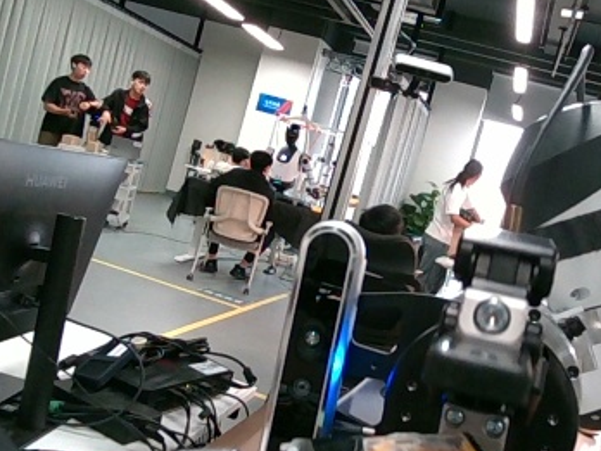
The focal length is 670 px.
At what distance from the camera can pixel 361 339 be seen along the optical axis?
292 mm

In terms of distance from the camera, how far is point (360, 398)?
28.1 cm

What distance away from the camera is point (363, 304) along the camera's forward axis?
0.962 ft

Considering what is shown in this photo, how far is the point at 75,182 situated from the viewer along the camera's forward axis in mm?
1118

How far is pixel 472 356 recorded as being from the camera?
6.49 inches

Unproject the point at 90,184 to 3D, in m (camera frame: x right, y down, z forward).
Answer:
(-0.349, -0.070, 1.170)

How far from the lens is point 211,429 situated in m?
1.202

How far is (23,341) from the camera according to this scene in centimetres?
139.5

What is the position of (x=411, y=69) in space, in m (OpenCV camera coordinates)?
(0.210, -0.291, 1.238)

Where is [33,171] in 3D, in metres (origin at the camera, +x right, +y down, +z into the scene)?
(-0.377, -0.076, 1.000)

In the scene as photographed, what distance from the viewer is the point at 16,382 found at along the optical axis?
115.7cm

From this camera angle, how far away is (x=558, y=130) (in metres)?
0.398
